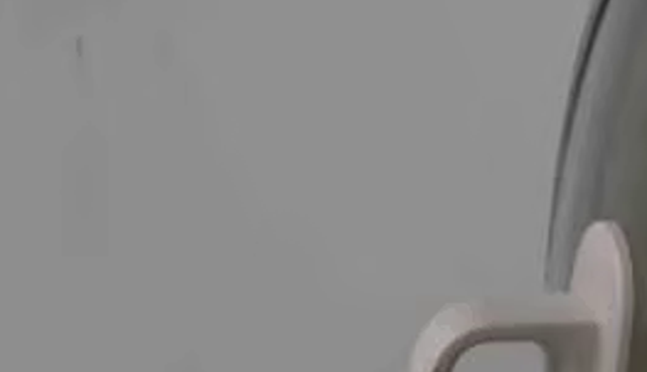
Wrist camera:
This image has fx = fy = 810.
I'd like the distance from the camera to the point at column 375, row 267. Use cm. It's roughly 48.1 centimeters from the lens.
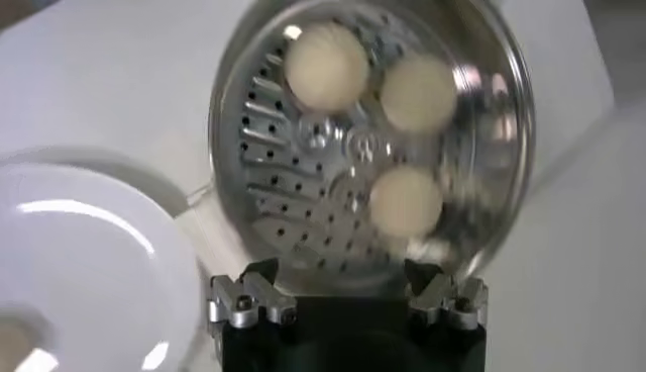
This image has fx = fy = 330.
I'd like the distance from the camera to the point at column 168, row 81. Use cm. It's roughly 40.3 centimeters from the lens.
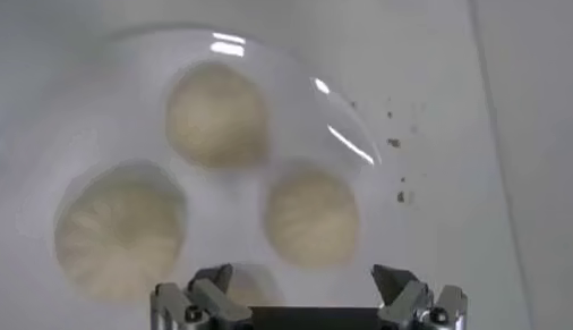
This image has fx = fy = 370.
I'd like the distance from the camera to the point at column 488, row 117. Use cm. It's roughly 39.0 centimeters from the lens.
